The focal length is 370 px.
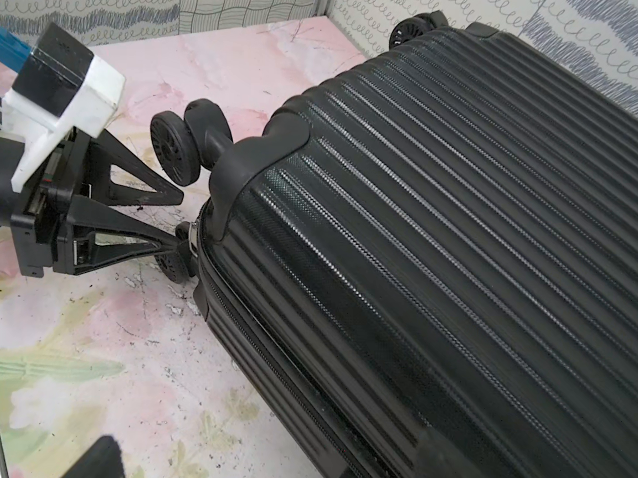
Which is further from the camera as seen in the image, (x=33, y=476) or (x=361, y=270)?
(x=33, y=476)

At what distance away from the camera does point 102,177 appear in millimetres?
274

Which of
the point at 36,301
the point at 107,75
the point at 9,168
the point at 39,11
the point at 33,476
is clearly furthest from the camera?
the point at 39,11

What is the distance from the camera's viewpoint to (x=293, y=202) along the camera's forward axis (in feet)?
0.68

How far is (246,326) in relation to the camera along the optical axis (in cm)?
24.9

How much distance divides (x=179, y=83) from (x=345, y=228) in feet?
1.58

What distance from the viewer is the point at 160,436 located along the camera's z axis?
31.5 cm

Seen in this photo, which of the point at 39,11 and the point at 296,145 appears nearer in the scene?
the point at 296,145

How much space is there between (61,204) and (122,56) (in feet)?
1.44

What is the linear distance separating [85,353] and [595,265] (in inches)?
15.88

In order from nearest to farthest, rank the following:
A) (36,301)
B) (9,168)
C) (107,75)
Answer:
(107,75)
(9,168)
(36,301)

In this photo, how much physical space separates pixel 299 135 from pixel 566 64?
504mm

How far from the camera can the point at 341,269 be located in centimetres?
19.3

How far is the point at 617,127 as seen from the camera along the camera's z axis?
371 mm

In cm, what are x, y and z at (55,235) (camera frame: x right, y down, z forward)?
(-17.9, -0.2, 22.8)

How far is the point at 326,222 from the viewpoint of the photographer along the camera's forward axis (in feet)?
0.67

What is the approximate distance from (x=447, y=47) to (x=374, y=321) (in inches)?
11.21

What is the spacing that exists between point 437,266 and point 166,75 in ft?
1.75

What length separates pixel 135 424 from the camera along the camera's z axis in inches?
12.31

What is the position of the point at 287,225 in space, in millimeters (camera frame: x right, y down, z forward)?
(-18, -7, 200)

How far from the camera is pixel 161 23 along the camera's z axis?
0.65 metres

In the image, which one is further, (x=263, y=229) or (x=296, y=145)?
(x=296, y=145)

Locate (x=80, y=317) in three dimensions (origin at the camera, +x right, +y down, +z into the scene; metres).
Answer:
(-0.239, 0.073, 0.340)
